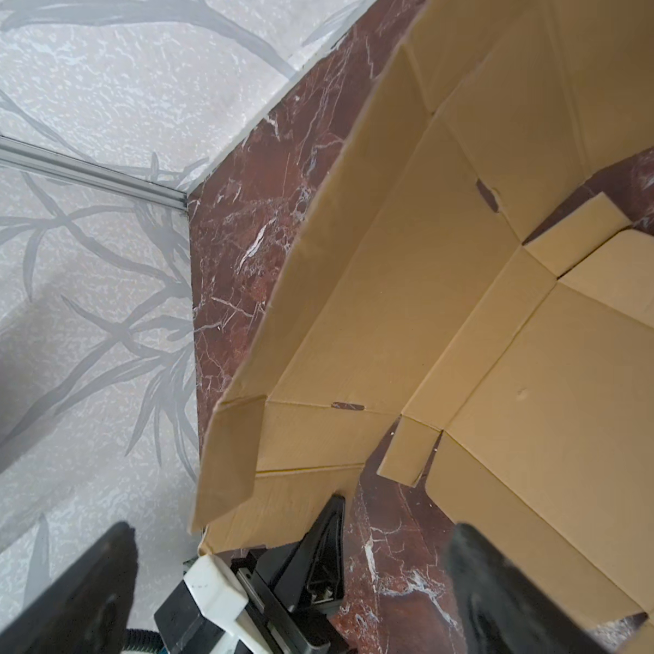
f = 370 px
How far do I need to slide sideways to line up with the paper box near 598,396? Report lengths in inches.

8.6 in to the right

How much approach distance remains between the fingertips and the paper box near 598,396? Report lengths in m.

About 0.152 m

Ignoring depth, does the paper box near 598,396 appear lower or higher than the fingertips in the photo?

Higher

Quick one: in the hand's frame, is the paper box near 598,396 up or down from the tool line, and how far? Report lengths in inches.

2.6 in down

